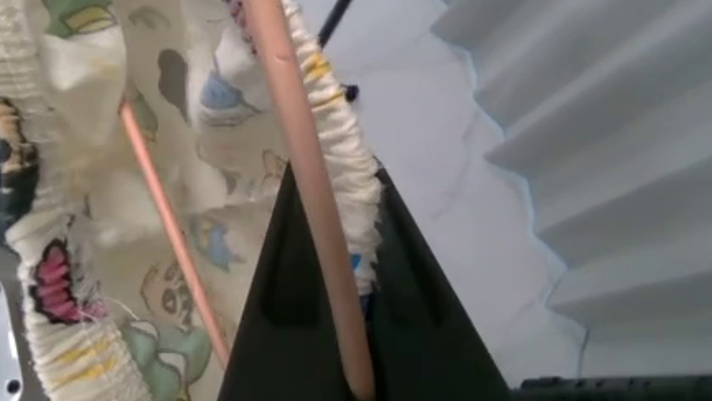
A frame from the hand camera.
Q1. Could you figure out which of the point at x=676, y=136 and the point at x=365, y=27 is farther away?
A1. The point at x=365, y=27

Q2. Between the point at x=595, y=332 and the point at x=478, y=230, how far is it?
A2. About 36cm

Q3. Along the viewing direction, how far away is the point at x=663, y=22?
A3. About 110cm

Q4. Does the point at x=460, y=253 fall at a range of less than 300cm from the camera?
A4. Yep

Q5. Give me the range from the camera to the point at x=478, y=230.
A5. About 141cm

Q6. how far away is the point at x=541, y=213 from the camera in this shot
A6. About 144cm

